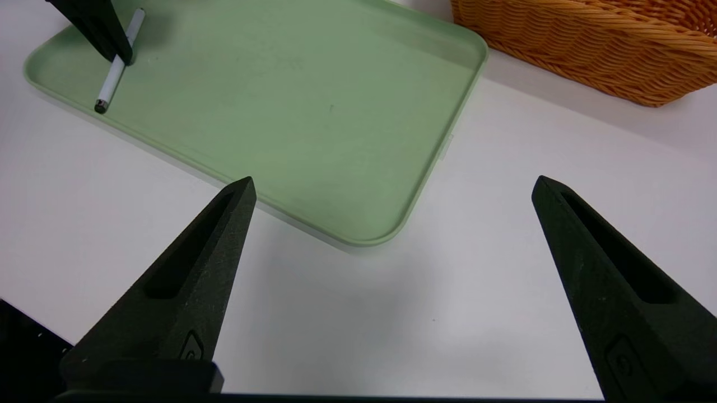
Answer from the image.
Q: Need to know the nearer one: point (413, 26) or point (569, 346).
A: Point (569, 346).
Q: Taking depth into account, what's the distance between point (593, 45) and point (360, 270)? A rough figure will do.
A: Around 0.28 meters.
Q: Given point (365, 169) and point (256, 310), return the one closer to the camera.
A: Point (256, 310).
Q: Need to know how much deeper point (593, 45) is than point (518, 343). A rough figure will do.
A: Around 0.07 meters.
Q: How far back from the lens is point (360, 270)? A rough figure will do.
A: Around 0.27 meters.
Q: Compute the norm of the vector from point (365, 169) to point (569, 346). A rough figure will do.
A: Around 0.20 meters.
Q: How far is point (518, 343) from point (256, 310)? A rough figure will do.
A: Around 0.18 meters.
